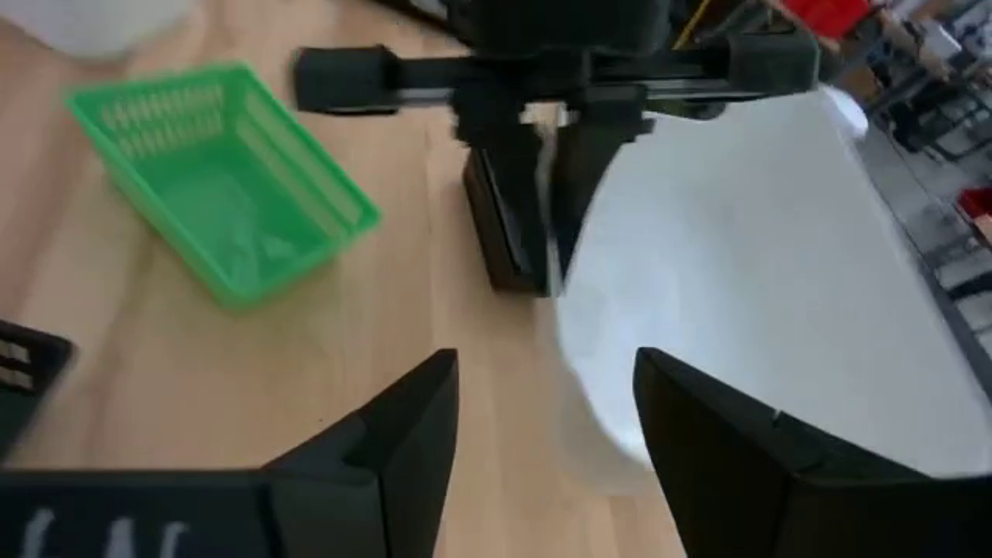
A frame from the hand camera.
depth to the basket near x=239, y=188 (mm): 348
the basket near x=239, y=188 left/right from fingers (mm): 190 left
